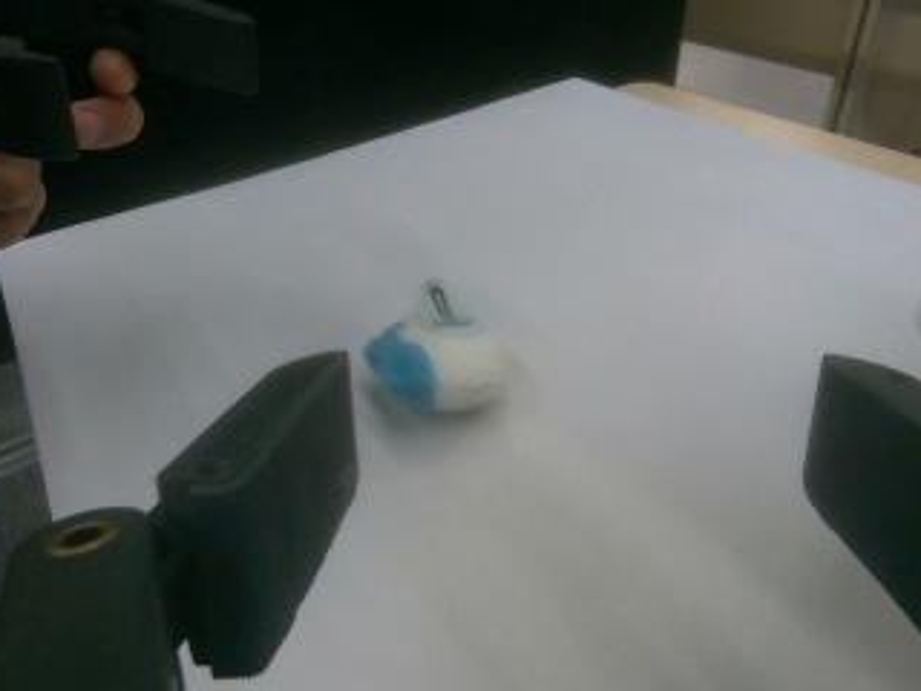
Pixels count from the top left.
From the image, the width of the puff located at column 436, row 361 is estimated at 5.2 centimetres.
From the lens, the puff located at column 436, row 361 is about 24.7 centimetres away.
